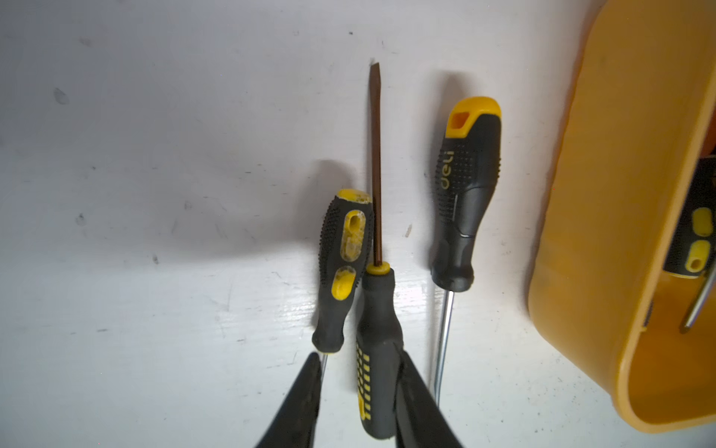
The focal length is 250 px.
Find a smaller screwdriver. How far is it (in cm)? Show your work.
Location: (340, 264)
Edge pixels: (335, 352), (351, 188)
Size in the image = sqrt((351 - 335)**2 + (352 - 188)**2) = 165 px
Physical size ~ 8.3 cm
Depth = focal length * physical size / size in the image = 250 * 8.3 / 165 = 12.6 cm
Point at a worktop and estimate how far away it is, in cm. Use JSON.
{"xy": [155, 310], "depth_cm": 12.6}
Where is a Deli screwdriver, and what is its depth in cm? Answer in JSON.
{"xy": [465, 195], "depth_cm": 12.4}
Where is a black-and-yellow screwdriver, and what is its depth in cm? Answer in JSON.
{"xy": [377, 318], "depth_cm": 13.4}
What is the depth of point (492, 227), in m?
0.161
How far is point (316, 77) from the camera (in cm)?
12.1
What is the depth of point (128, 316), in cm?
12.4
